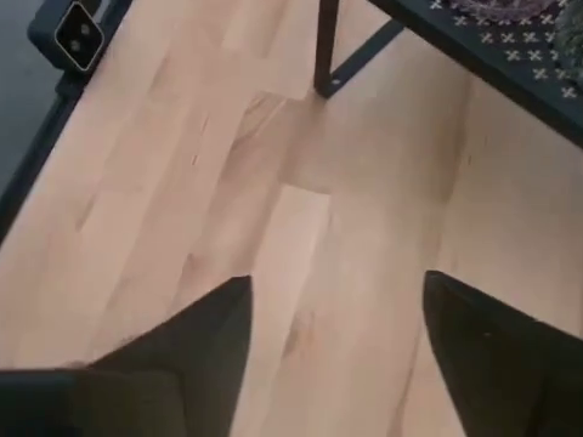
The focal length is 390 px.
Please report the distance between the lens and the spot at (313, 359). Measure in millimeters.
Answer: 283 millimeters.
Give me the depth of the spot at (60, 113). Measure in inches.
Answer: 14.1 inches.
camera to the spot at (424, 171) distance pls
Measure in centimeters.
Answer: 32.3 centimeters.
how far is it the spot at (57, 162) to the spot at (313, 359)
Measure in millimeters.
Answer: 272 millimeters.
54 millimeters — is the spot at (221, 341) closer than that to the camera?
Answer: No.
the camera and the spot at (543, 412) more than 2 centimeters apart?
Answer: Yes.
